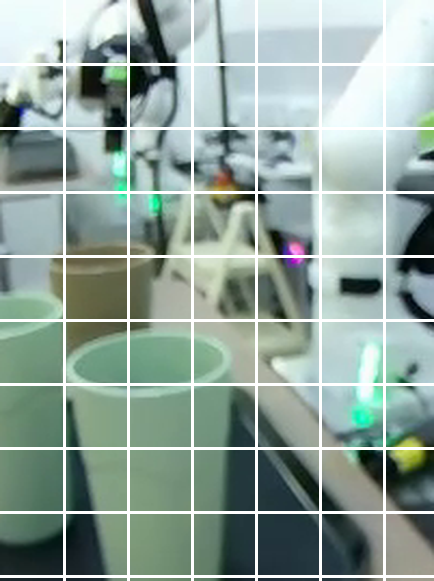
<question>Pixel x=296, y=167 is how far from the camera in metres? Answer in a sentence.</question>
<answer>Pixel x=296, y=167 is at a depth of 2.29 m.</answer>
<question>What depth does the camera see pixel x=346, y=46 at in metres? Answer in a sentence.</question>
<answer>Pixel x=346, y=46 has a depth from the camera of 2.48 m.</answer>
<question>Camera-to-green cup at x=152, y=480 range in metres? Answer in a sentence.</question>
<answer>Seen from the camera, the green cup at x=152, y=480 lies at a depth of 0.39 m.</answer>
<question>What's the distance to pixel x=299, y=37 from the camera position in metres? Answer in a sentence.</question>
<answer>Pixel x=299, y=37 has a depth from the camera of 2.42 m.</answer>
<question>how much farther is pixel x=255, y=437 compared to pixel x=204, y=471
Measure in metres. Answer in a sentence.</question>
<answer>Taking pixel x=204, y=471 as the reference, pixel x=255, y=437 is farther away by 0.26 m.</answer>
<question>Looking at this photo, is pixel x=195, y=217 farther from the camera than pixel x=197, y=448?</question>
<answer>Yes</answer>
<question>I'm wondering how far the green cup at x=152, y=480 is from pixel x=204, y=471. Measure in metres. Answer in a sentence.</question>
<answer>The distance of pixel x=204, y=471 from the green cup at x=152, y=480 is about 0.03 m.</answer>
